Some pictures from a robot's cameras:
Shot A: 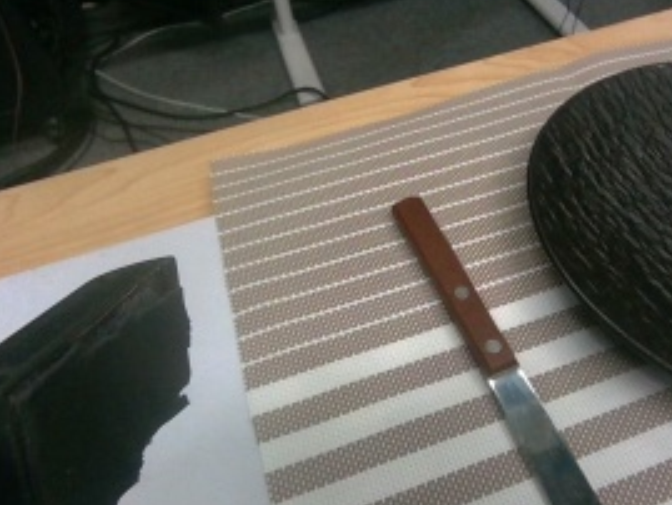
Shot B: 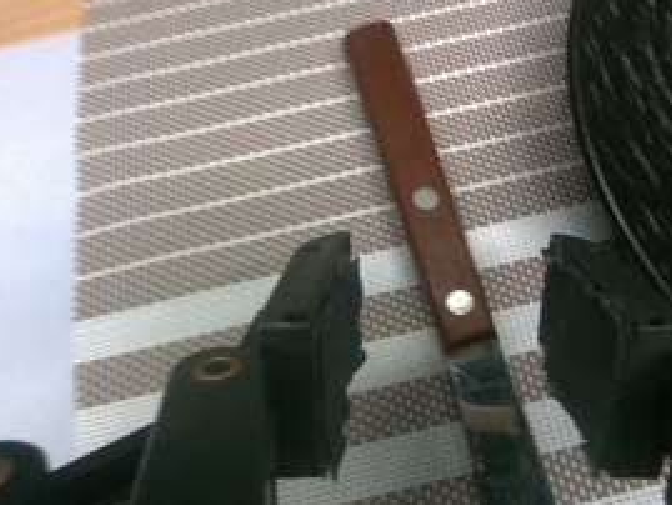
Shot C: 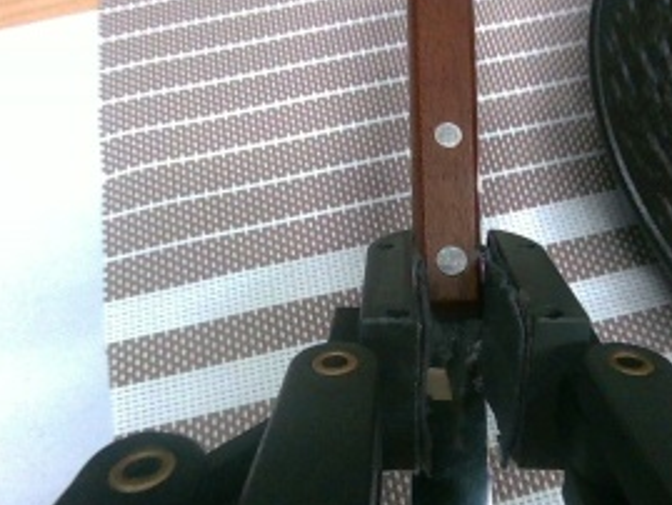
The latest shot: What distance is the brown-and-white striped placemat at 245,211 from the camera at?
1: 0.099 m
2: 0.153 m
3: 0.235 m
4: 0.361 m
2

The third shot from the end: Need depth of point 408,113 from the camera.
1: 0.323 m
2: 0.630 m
1

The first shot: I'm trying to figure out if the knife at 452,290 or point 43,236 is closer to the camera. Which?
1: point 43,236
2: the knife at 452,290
2

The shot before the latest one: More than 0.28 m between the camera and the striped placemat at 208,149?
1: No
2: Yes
1

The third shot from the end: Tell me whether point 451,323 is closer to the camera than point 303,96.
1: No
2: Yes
2

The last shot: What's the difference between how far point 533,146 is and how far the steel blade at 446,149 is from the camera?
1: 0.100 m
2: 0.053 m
2

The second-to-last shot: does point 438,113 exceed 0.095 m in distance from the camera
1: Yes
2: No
1

